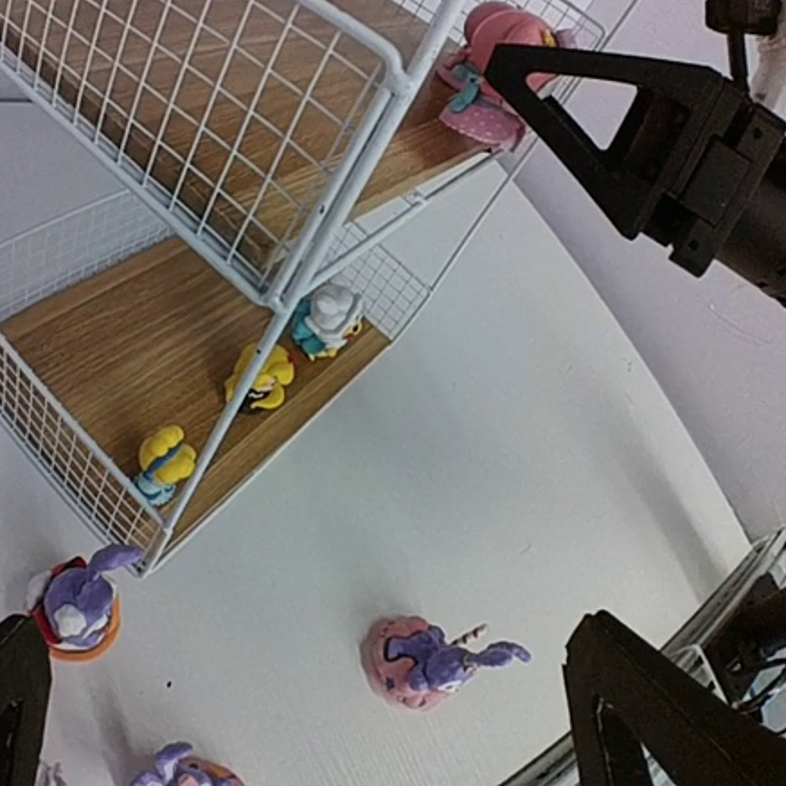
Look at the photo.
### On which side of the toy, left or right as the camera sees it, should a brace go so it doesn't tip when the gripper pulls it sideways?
Left

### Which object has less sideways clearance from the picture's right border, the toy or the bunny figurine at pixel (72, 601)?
The toy

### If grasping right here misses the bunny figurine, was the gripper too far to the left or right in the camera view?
Right

